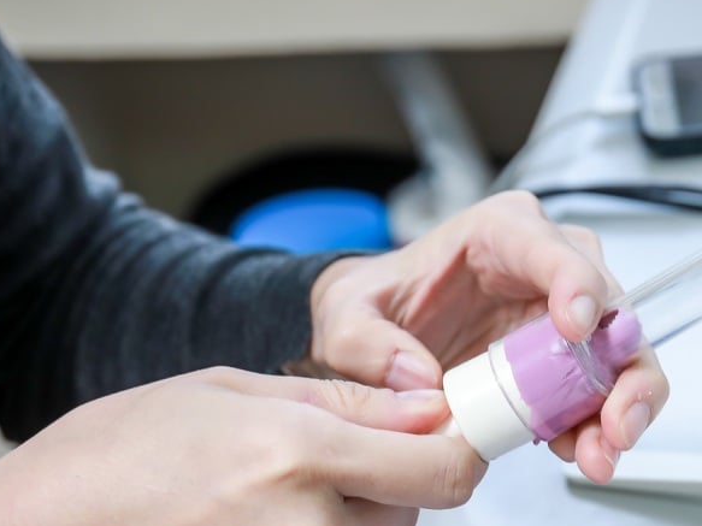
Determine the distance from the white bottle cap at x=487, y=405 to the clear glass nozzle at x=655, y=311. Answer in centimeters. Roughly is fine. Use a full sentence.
The white bottle cap at x=487, y=405 and the clear glass nozzle at x=655, y=311 sit about 7 centimeters from each other.
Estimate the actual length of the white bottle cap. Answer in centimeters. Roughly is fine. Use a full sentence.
The physical length of the white bottle cap comes to roughly 3 centimeters.
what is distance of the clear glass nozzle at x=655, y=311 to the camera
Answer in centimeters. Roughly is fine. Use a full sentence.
The camera sees the clear glass nozzle at x=655, y=311 at a depth of 60 centimeters.
